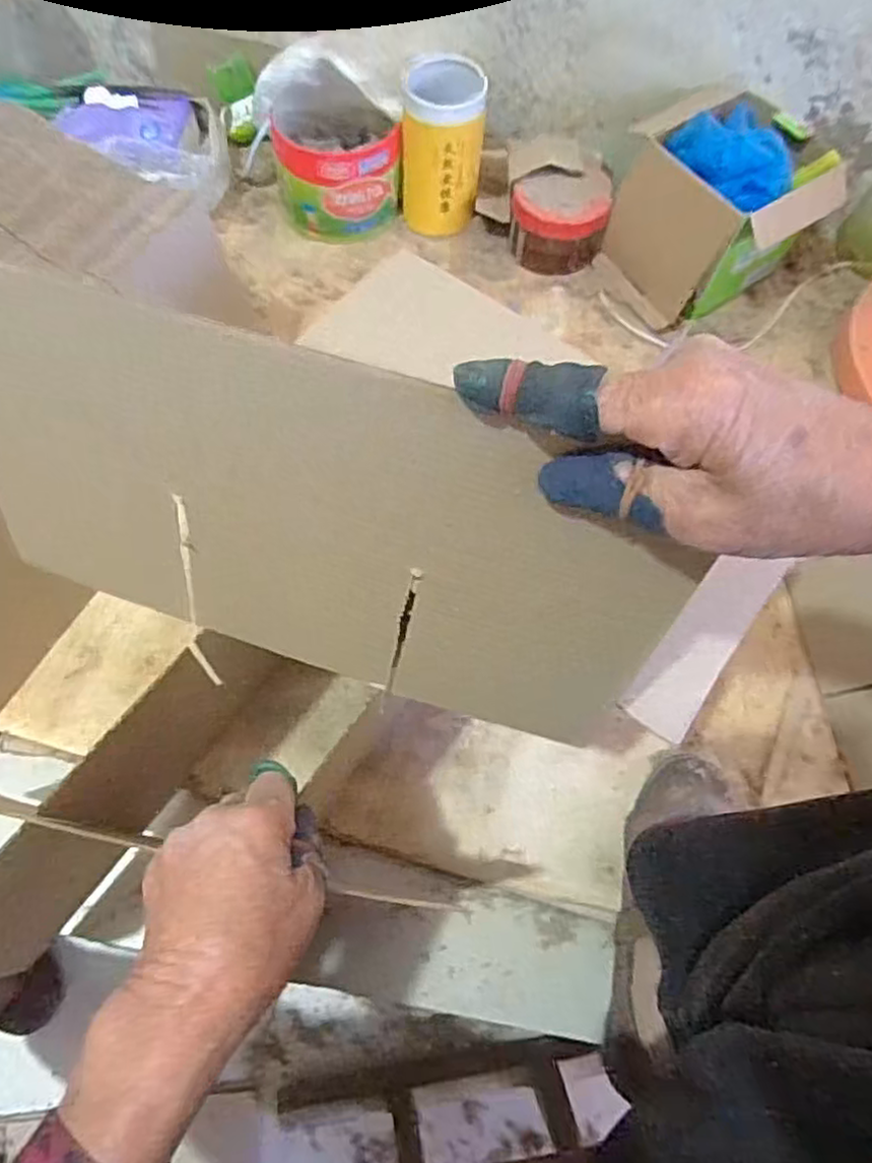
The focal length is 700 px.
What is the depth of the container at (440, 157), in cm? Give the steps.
Edge pixels: (445, 54), (445, 237)
Real size ≈ 18.2 cm
Size in pixels = 237 - 54 = 183 px
Distance = focal length * real size / size in pixels = 700 * 18.2 / 183 = 69.6 cm
